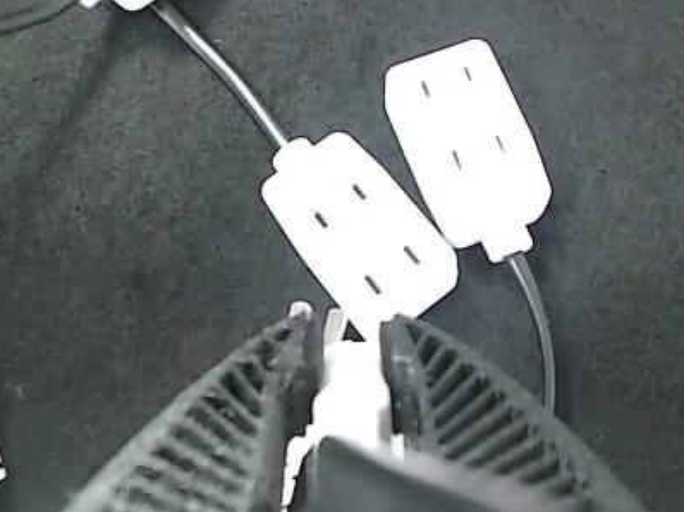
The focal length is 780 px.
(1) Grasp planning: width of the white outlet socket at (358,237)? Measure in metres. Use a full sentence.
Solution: To grasp the white outlet socket at (358,237), the gripper must open about 0.030 m.
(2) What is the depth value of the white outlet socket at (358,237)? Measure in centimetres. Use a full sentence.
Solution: Looking through the camera, the white outlet socket at (358,237) is about 18.5 cm away.
